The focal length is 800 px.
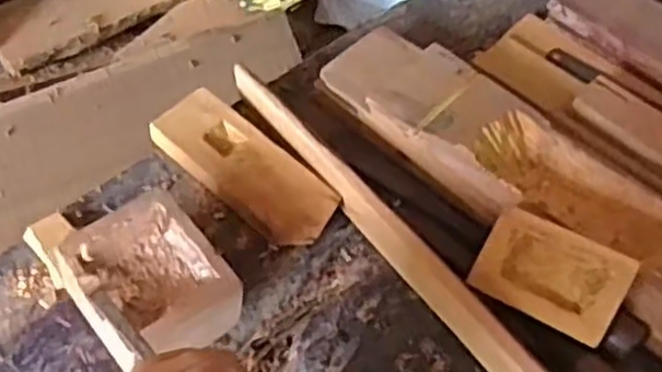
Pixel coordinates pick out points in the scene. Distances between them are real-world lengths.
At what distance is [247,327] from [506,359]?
0.182 m

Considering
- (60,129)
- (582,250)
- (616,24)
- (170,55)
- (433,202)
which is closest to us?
(582,250)

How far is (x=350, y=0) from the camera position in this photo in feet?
4.689

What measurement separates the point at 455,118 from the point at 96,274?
30.0 centimetres

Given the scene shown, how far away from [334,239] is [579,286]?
17.8 centimetres

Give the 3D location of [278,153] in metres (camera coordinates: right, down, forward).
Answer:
(-0.042, -0.025, 0.628)

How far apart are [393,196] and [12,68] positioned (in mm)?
838

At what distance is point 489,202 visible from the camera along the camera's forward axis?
60.8cm

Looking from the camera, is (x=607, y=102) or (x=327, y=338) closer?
(x=327, y=338)

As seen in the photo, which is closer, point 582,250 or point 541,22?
point 582,250

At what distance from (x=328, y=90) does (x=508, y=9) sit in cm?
22.6

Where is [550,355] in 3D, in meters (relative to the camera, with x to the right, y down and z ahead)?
(0.151, 0.117, 0.571)

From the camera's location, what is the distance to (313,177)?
2.031ft

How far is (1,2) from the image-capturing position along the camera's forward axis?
137.6 cm

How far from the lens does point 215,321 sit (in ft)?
1.705

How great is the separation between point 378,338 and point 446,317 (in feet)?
0.166

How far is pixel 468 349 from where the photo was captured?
22.54 inches

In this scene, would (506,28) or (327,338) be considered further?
(506,28)

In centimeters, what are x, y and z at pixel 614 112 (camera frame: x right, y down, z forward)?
(22.7, -5.9, 67.5)

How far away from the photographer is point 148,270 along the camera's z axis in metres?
0.528

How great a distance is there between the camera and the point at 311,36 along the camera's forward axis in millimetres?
1427

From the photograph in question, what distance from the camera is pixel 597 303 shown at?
1.816ft

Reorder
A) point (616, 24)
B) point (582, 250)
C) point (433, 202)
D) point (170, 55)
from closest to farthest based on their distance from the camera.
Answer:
point (582, 250), point (433, 202), point (616, 24), point (170, 55)
